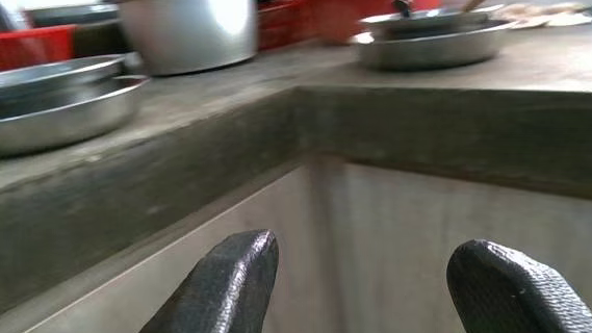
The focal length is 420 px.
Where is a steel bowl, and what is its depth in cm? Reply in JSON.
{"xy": [35, 124], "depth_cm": 30.1}
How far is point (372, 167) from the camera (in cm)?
43.4
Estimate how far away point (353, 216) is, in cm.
49.0
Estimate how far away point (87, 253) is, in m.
0.320
